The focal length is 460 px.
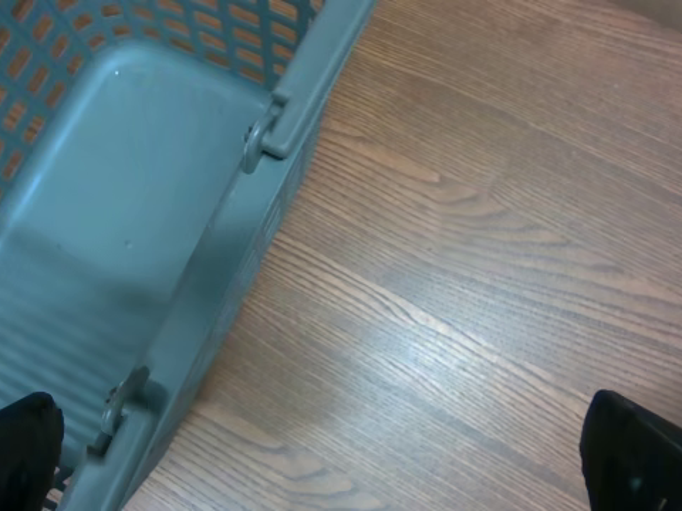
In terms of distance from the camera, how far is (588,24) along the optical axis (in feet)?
1.59

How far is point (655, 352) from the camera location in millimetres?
427

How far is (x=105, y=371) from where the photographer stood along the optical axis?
0.39 meters

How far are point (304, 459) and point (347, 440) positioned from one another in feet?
0.13

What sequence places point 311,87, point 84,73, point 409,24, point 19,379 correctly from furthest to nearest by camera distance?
point 409,24 > point 84,73 > point 19,379 > point 311,87

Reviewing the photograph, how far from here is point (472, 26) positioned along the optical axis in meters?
0.48

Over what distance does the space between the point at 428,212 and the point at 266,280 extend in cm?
16.4

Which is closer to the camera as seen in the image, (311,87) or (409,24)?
(311,87)

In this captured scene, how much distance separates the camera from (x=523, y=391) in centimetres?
41.5

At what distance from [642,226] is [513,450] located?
9.44 inches

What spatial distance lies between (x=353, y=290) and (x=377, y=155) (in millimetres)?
133

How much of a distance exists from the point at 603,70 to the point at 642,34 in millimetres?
59

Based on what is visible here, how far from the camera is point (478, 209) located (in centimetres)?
44.3

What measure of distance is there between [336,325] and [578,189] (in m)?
0.26

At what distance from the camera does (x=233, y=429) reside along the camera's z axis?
15.59 inches

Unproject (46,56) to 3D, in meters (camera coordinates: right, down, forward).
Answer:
(-0.252, -0.171, 0.374)

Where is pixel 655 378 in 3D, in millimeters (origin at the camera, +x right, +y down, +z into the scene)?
(276, 108, 423)

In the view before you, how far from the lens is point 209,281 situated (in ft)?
0.48

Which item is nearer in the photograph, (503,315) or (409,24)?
(503,315)

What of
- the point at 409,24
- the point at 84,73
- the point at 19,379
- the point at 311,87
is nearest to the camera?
the point at 311,87

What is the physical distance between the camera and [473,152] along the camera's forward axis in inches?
17.87

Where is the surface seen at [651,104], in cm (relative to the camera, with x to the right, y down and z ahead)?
(30.3, -14.8, 47.2)

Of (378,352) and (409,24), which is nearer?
(378,352)
